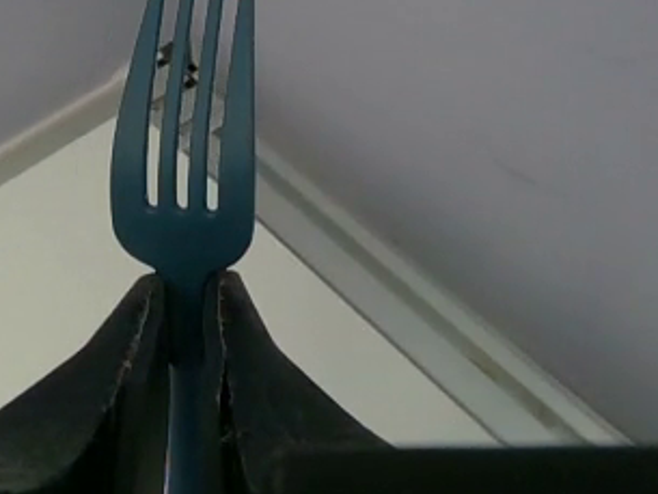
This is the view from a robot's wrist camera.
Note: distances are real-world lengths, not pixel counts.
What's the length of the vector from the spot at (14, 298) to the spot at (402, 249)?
About 21.1cm, straight-line.
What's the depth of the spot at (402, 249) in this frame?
The spot at (402, 249) sits about 48.1cm away.
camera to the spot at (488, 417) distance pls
I'd say 42.0cm.
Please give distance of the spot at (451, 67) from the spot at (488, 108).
About 2.4cm.
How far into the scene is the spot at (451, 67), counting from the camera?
Its depth is about 38.0cm.
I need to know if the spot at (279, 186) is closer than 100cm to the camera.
yes
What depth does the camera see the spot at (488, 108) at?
The spot at (488, 108) sits about 37.7cm away.
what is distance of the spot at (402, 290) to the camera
The camera is 46.4cm from the spot at (402, 290).
